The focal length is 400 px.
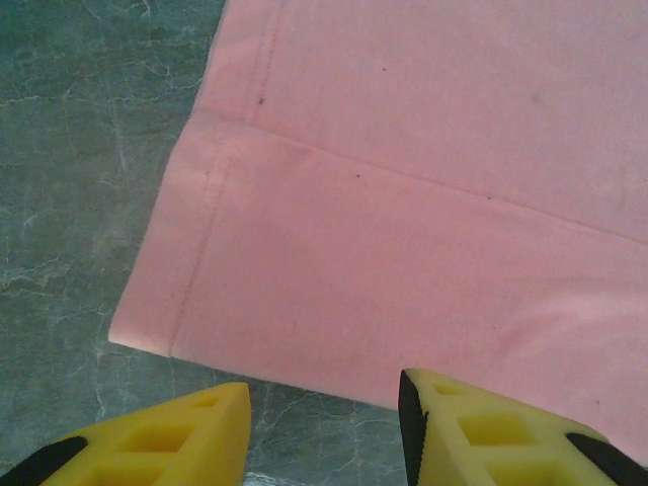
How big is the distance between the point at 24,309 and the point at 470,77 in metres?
0.204

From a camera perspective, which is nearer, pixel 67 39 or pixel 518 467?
pixel 518 467

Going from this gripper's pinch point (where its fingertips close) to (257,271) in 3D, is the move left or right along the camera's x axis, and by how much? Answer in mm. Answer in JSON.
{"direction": "left", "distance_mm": 26}

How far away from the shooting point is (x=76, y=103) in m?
0.161

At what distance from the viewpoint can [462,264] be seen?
0.163m

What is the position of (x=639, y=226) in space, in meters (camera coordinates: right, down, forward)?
(0.136, -0.008, 0.168)

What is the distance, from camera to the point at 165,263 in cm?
15.8

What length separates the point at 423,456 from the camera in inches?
2.85

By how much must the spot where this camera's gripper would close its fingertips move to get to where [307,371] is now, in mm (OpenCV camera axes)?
(-6, 15, 63)

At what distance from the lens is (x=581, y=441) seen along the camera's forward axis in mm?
60

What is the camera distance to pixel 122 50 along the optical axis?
16.3 cm

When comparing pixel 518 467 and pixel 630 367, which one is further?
pixel 630 367

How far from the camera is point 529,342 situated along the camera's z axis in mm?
162

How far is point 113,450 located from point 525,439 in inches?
2.61

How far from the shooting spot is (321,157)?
0.164 m

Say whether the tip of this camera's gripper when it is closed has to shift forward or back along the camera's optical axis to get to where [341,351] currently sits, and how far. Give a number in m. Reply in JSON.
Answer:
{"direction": "forward", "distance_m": 0.065}

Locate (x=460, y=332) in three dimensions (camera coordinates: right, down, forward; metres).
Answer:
(0.057, 0.036, 0.161)

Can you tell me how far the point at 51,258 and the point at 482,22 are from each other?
20.5 centimetres

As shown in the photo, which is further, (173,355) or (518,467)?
(173,355)

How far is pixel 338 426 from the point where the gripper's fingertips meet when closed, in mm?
73

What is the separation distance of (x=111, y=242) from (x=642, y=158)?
22.5 cm

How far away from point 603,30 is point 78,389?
266 mm

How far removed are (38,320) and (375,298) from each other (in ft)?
0.433

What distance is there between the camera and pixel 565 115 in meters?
0.170

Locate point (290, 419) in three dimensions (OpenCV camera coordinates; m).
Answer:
(-0.011, 0.069, 0.155)
